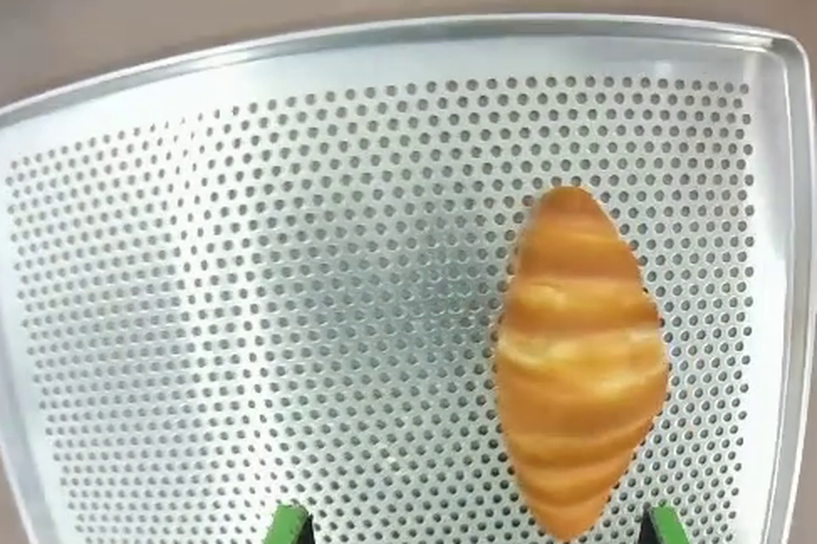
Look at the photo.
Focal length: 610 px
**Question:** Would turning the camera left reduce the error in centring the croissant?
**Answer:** No

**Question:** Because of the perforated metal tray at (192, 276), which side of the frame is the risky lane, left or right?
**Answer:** Left

